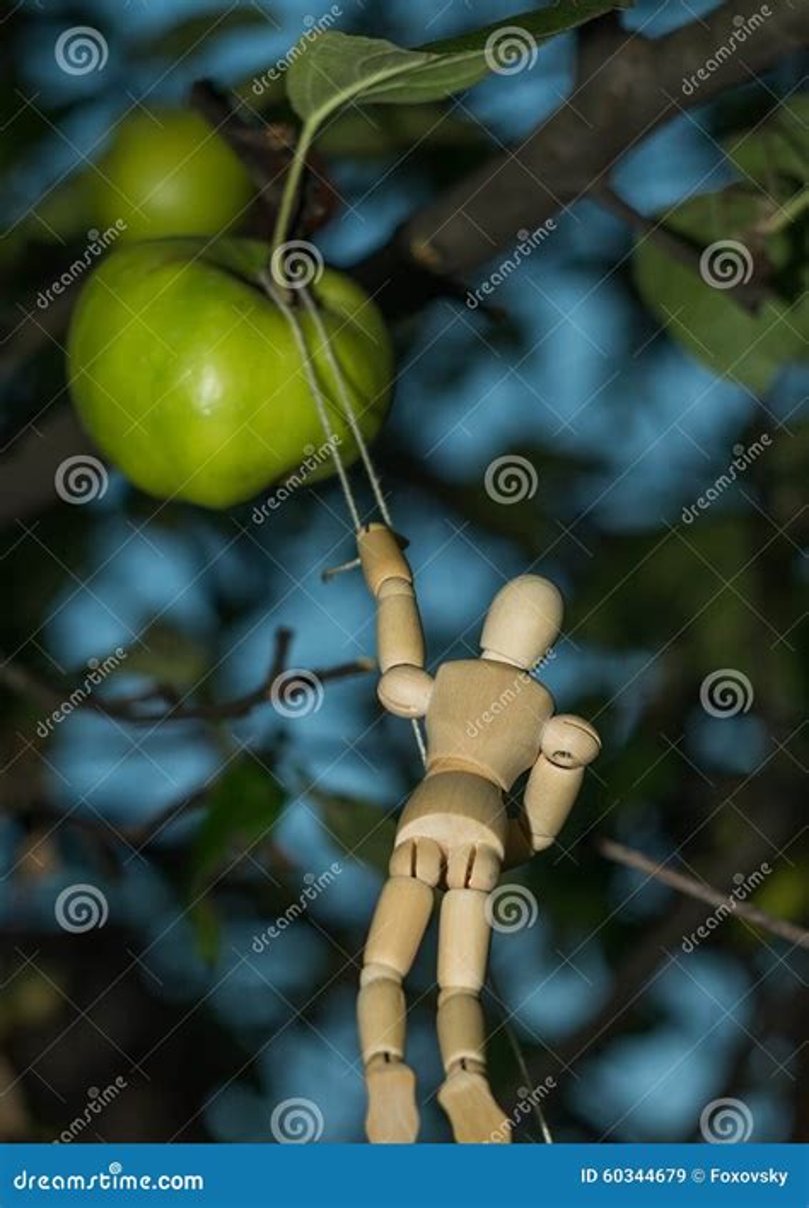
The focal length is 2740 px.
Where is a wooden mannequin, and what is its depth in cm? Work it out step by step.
Position in the image: (459, 826)
Edge pixels: (413, 1138), (506, 586)
Size in pixels = sqrt((506 - 413)^2 + (1138 - 586)^2) = 560 px
Real size: about 11.3 cm
Depth = focal length * real size / size in pixels = 2740 * 11.3 / 560 = 55.3 cm
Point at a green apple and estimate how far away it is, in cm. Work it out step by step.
Position in the image: (219, 369)
Edge pixels: (69, 345), (386, 400)
Size in pixels = sqrt((386 - 69)^2 + (400 - 345)^2) = 322 px
Real size: about 8.1 cm
Depth = focal length * real size / size in pixels = 2740 * 8.1 / 322 = 68.9 cm
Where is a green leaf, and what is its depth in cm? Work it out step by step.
Position in the image: (372, 74)
Edge pixels: (287, 77), (487, 69)
Size in pixels = sqrt((487 - 287)^2 + (77 - 69)^2) = 200 px
Real size: about 4.6 cm
Depth = focal length * real size / size in pixels = 2740 * 4.6 / 200 = 63.0 cm
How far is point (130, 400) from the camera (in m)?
0.69
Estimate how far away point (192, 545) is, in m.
0.91
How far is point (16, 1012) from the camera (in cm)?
89.7
